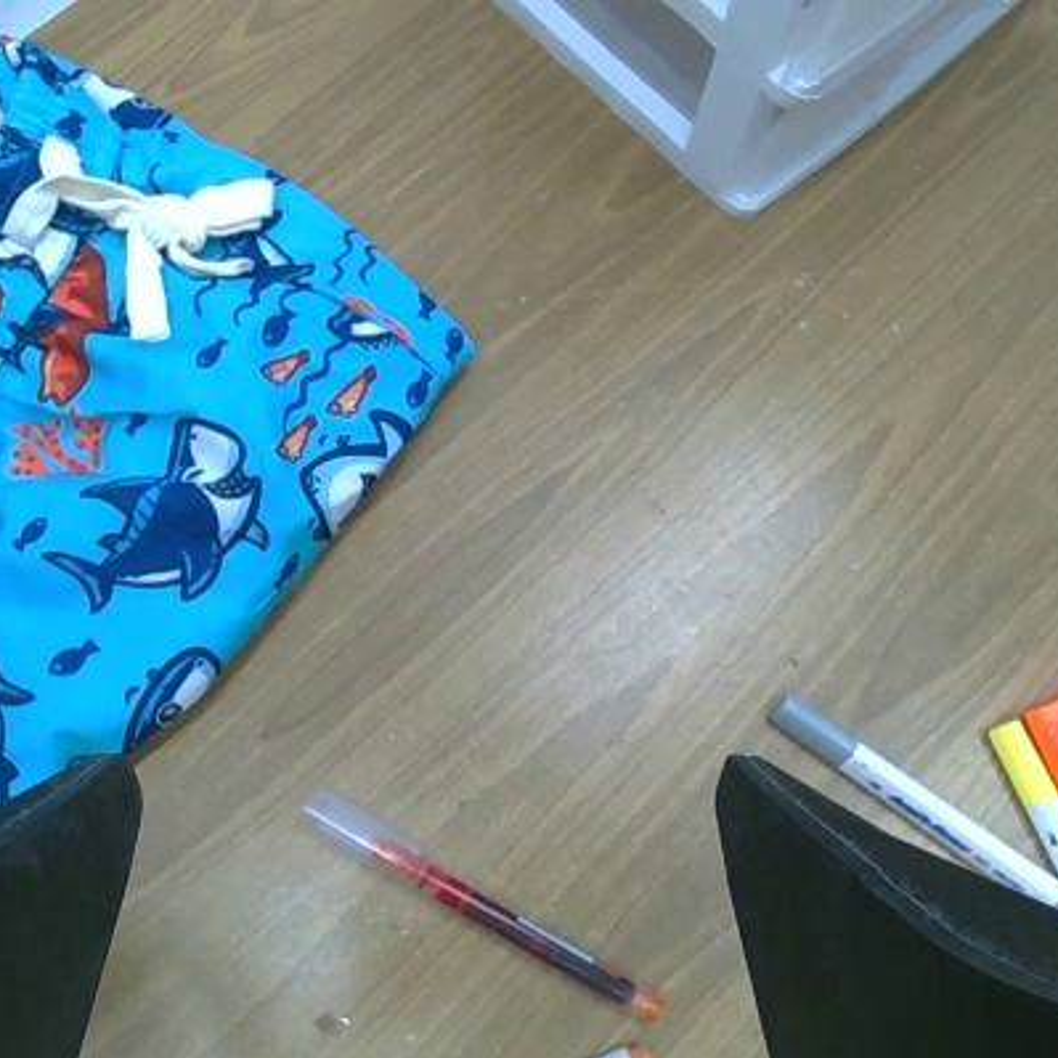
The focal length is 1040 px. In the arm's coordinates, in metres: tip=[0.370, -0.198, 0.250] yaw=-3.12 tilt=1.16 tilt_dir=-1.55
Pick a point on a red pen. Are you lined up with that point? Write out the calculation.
Red pen: at (375, 841)
Going straight down, the gripper lands at: (444, 879)
Offset right in the image ≈ -0.025 m
Offset up in the image ≈ 0.014 m
Image right, in the arm's axes = (cos(yaw), sin(yaw)) = (cos(-3.12), sin(-3.12)) = (-1.000, -0.022)
Image up, in the arm's axes = (-sin(yaw), cos(yaw)) = (0.022, -1.000)
Move = offset right × image right + offset up × image up = -0.025 × (-1.000, -0.022) + 0.014 × (0.022, -1.000) = (0.025, -0.013) m
Goal = tip + move = (0.370, -0.198) + (0.025, -0.013) = (0.395, -0.211) m
Length of the move = √(0.025² + (-0.013)²) = 0.028 m
Lined up (within 0.02 m)? 0.028 ≥ 0.02, so no
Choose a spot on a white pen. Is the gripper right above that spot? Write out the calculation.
White pen: at (794, 717)
Going straight down, the gripper lands at: (444, 879)
Offset right in the image ≈ 0.126 m
Offset up in the image ≈ 0.057 m
Image right, in the arm's axes = (cos(yaw), sin(yaw)) = (cos(-3.12), sin(-3.12)) = (-1.000, -0.022)
Image up, in the arm's axes = (-sin(yaw), cos(yaw)) = (0.022, -1.000)
Move = offset right × image right + offset up × image up = 0.126 × (-1.000, -0.022) + 0.057 × (0.022, -1.000) = (-0.125, -0.060) m
Goal = tip + move = (0.370, -0.198) + (-0.125, -0.060) = (0.245, -0.258) m
Length of the move = √((-0.125)² + (-0.060)²) = 0.139 m
Lined up (within 0.02 m)? 0.139 ≥ 0.02, so no
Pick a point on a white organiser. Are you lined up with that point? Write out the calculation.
White organiser: at (746, 91)
Going straight down, the gripper lands at: (444, 879)
Offset right in the image ≈ 0.110 m
Offset up in the image ≈ 0.277 m
Image right, in the arm's axes = (cos(yaw), sin(yaw)) = (cos(-3.12), sin(-3.12)) = (-1.000, -0.022)
Image up, in the arm's axes = (-sin(yaw), cos(yaw)) = (0.022, -1.000)
Move = offset right × image right + offset up × image up = 0.110 × (-1.000, -0.022) + 0.277 × (0.022, -1.000) = (-0.104, -0.279) m
Goal = tip + move = (0.370, -0.198) + (-0.104, -0.279) = (0.266, -0.477) m
Length of the move = √((-0.104)² + (-0.279)²) = 0.298 m
Lined up (within 0.02 m)? 0.298 ≥ 0.02, so no
